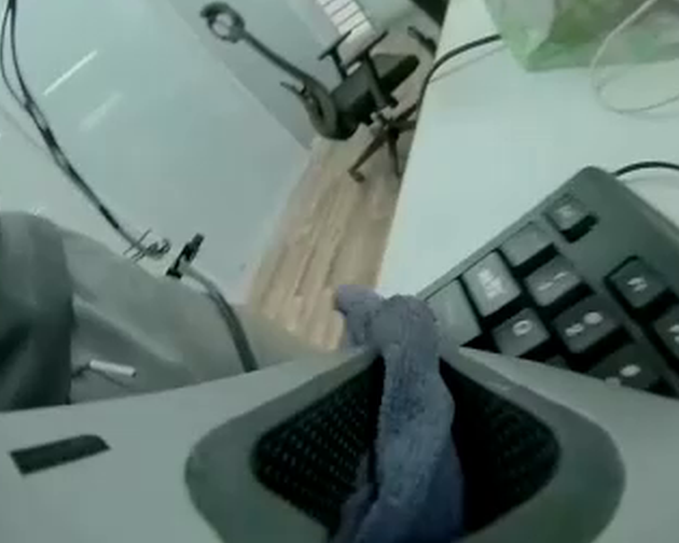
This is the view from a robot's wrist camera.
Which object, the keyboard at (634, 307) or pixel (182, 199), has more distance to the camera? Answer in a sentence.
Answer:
Of the keyboard at (634, 307) and pixel (182, 199), the one sitting further away is pixel (182, 199).
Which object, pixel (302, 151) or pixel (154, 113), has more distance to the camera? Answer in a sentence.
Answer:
Of pixel (302, 151) and pixel (154, 113), the one sitting further away is pixel (302, 151).
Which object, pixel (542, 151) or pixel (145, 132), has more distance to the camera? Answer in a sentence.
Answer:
Of pixel (542, 151) and pixel (145, 132), the one sitting further away is pixel (145, 132).
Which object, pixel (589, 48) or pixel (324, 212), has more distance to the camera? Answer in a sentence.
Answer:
Of pixel (589, 48) and pixel (324, 212), the one sitting further away is pixel (324, 212).
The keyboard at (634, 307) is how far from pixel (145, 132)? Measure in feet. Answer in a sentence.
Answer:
The keyboard at (634, 307) lies at a distance from pixel (145, 132) of about 7 ft.
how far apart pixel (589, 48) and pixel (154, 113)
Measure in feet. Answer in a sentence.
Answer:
Measured point to point, pixel (589, 48) and pixel (154, 113) are 7 ft apart.
